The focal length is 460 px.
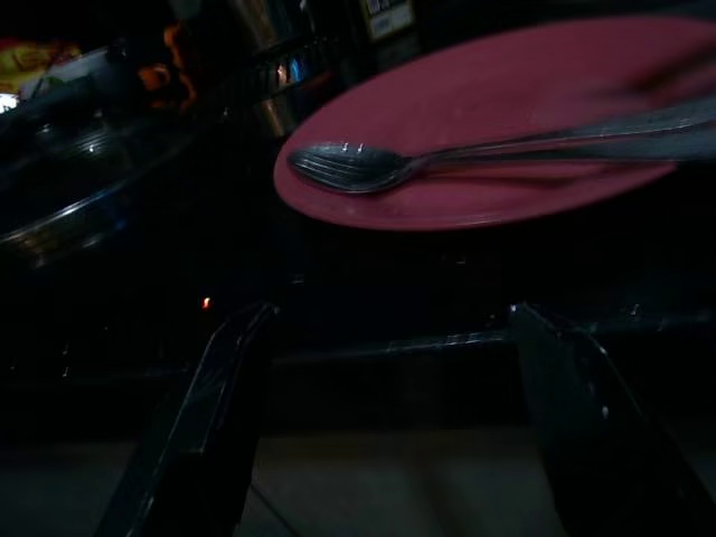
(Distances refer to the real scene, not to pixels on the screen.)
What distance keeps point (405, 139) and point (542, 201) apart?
11.9 cm

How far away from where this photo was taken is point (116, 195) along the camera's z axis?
1.013ft

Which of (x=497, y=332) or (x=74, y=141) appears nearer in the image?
(x=497, y=332)

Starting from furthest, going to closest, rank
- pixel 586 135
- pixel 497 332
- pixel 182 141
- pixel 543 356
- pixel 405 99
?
1. pixel 182 141
2. pixel 405 99
3. pixel 586 135
4. pixel 497 332
5. pixel 543 356

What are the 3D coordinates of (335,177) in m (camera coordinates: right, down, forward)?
(-0.012, -0.041, 0.220)

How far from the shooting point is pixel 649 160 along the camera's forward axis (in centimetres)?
14.4

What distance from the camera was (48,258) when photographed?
290 millimetres

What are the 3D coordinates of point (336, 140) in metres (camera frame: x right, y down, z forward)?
(-0.013, -0.069, 0.255)

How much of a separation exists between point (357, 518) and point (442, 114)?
240mm

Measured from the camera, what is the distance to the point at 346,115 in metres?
0.276

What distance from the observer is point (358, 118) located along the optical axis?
0.898 feet

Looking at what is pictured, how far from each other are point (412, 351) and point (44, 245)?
0.269m

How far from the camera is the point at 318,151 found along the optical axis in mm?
229

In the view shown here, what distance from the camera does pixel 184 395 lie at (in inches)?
2.83

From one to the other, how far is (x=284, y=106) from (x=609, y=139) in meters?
0.244

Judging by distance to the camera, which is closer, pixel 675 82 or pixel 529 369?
pixel 529 369

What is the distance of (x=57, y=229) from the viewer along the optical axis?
0.294 meters
